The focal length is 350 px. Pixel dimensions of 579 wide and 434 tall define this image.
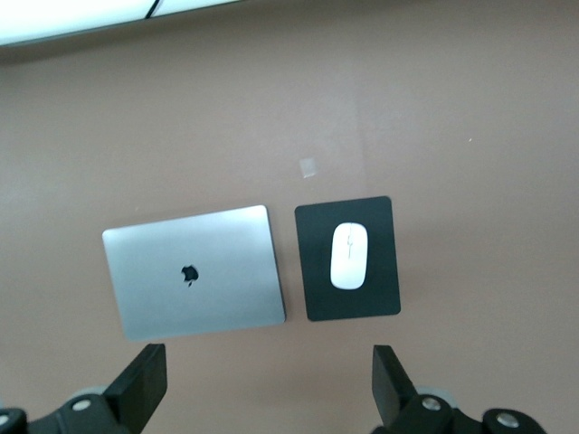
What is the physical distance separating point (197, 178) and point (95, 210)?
0.659ft

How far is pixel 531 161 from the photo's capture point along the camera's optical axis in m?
0.556

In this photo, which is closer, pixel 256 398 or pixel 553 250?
pixel 553 250

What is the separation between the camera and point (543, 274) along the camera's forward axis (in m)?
0.576

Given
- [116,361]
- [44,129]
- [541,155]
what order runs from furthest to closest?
[116,361], [44,129], [541,155]

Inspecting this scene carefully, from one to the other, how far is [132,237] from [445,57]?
1.977 feet

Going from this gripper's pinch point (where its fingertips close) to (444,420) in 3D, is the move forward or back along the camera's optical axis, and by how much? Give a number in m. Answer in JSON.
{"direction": "back", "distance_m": 0.068}

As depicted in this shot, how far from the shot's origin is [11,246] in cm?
65.3

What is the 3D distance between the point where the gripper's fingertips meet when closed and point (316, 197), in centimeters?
44.4

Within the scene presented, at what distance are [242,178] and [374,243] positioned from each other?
25.0 centimetres

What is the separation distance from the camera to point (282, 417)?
2.121 ft

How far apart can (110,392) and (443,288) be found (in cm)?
57.7

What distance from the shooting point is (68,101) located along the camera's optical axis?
2.005ft

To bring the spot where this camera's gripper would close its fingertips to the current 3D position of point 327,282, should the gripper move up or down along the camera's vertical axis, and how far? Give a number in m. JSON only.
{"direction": "down", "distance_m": 0.045}

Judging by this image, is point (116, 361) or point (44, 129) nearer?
point (44, 129)

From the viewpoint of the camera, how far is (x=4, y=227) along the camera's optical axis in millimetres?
650

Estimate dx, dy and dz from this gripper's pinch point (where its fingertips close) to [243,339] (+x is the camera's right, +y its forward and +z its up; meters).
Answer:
(-0.078, 0.470, -0.153)

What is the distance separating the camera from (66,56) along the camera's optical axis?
60.2 centimetres

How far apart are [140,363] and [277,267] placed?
1.574ft

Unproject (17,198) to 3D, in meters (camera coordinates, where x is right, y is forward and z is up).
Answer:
(-0.507, 0.641, 0.042)

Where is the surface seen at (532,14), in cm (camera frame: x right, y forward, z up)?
(36.5, 53.0, 31.5)

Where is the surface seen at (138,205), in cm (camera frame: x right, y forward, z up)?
(-27.3, 62.2, 2.7)

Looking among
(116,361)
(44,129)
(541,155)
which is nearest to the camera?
(541,155)

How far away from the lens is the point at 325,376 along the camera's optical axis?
2.065 ft

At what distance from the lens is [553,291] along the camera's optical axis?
0.578 meters

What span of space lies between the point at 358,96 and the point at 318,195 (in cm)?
17.4
